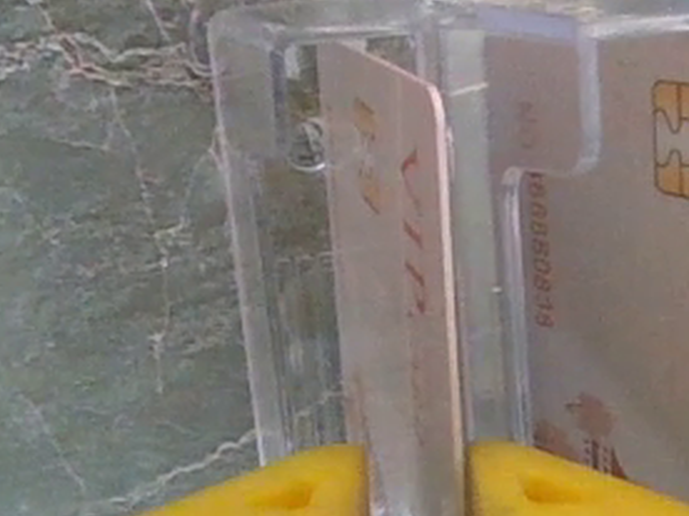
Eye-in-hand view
Relative to the camera, the spot at pixel x=580, y=130 sits at a depth of 10.0 centimetres.
The camera is separated from the spot at pixel x=517, y=118 by 11.1 centimetres.
The estimated depth of the spot at pixel x=156, y=385 from the camera is 14.1 centimetres.
The distance from the spot at pixel x=517, y=118 to the spot at pixel x=278, y=128 is 3.6 centimetres.
The spot at pixel x=255, y=8 and the spot at pixel x=580, y=130 sit about 4.9 centimetres from each other.
Measured from the camera, the spot at pixel x=116, y=68 is 12.6 centimetres away.
The distance between the lens and the spot at pixel x=255, y=8 is 12.6 centimetres.
